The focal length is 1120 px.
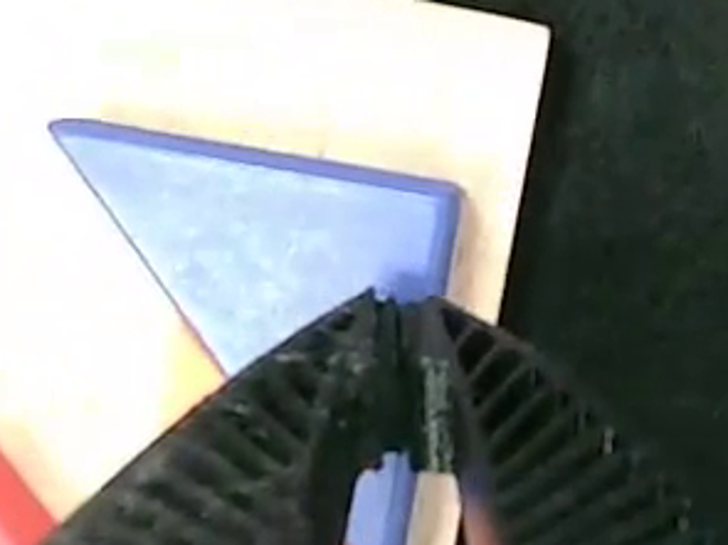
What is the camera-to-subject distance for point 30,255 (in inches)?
5.69

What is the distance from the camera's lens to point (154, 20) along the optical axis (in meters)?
0.135

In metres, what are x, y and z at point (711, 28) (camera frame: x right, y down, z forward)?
(0.042, -0.030, 0.131)

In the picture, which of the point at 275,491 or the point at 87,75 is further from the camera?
the point at 87,75

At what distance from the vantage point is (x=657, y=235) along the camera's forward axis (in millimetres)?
137

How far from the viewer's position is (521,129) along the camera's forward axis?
134mm

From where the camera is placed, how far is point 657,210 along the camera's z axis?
0.136m

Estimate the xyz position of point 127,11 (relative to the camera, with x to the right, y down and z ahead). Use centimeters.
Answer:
(-2.8, -3.1, 13.5)

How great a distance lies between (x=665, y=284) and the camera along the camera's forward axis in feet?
0.454

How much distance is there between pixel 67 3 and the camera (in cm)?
13.6

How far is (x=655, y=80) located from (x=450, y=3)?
2.7 cm

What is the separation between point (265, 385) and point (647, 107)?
0.057 meters

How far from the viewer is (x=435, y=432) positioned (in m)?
0.119

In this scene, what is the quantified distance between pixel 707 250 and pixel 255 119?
0.191ft

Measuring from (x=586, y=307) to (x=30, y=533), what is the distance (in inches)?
2.95

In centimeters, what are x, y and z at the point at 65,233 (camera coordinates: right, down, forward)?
(-3.7, -0.5, 14.3)

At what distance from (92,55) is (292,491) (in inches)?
2.52

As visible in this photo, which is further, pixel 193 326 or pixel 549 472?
pixel 193 326

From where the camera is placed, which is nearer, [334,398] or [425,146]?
[334,398]

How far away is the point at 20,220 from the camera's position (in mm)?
144
